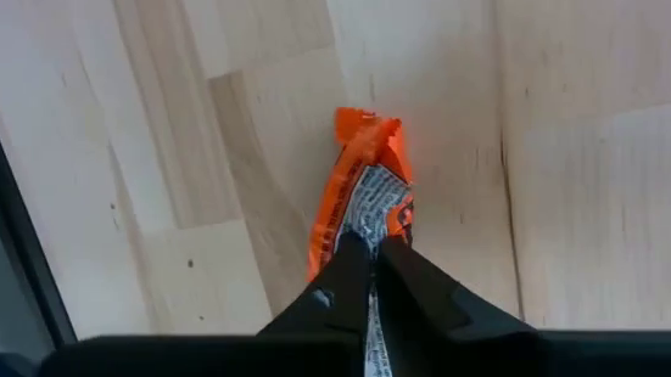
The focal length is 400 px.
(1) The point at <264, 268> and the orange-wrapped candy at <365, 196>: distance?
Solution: 2.1 inches
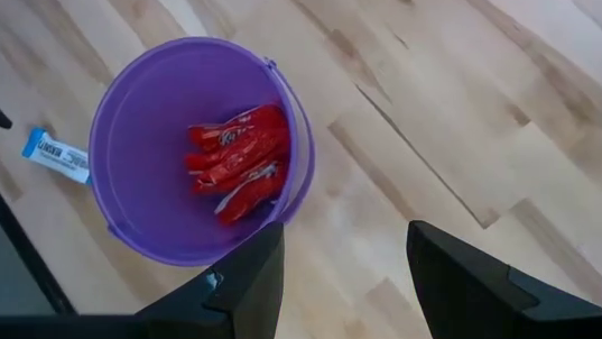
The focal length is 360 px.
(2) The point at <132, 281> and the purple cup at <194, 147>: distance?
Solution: 6.0 inches
